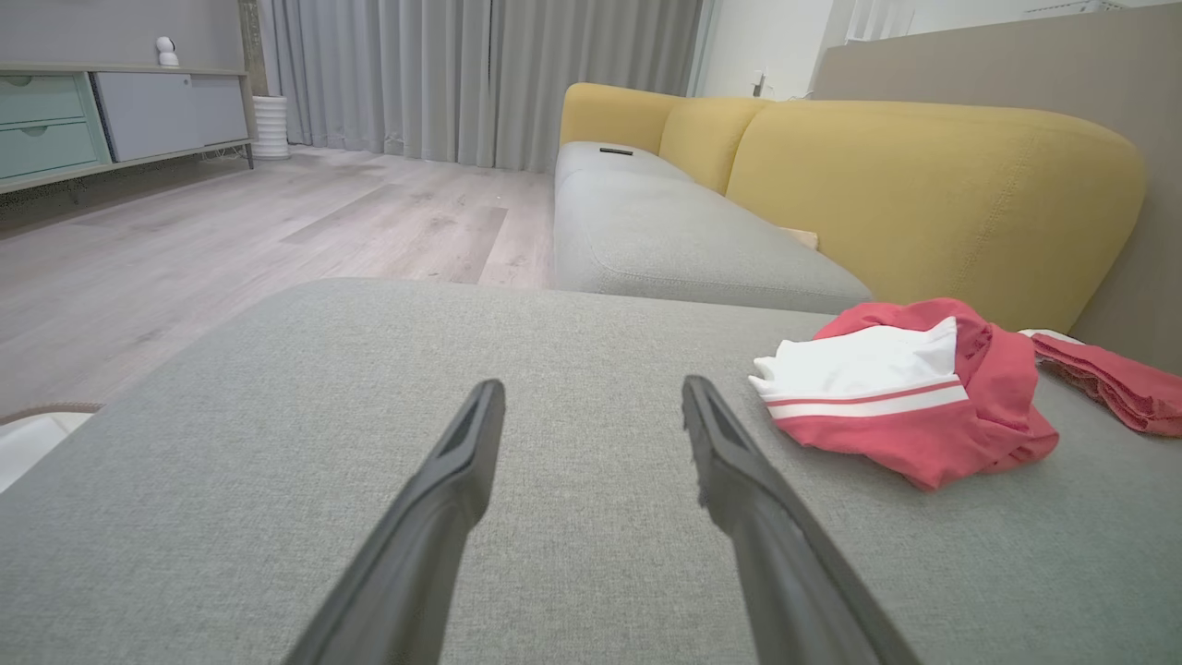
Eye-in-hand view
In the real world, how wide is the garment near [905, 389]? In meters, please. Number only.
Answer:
0.176
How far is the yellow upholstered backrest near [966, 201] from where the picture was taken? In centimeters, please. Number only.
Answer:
71.0
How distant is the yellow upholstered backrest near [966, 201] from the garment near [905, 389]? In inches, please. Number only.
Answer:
25.5
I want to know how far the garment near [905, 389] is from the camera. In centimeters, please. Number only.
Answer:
28.7
